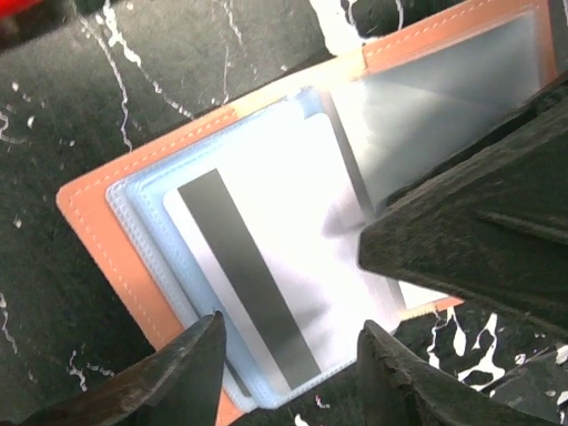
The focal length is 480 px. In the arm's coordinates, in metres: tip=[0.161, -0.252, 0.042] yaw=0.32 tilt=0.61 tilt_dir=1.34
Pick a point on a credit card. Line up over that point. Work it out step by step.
Credit card: pixel (277, 255)
Going straight down, the gripper lands at: (268, 302)
Gap right in the image ≈ 0.003 m
Gap up in the image ≈ 0.017 m
Image right, in the arm's axes = (cos(yaw), sin(yaw)) = (cos(0.32), sin(0.32)) = (0.949, 0.315)
Image up, in the arm's axes = (-sin(yaw), cos(yaw)) = (-0.315, 0.949)
Move = gap right · image right + gap up · image up = 0.003 · (0.949, 0.315) + 0.017 · (-0.315, 0.949) = (-0.003, 0.017) m
Goal = tip + move = (0.161, -0.252) + (-0.003, 0.017) = (0.158, -0.235) m
Length of the move = √((-0.003)² + 0.017²) = 0.017 m
Lined up to begin with (within 0.02 m)? 0.017 < 0.02, so yes
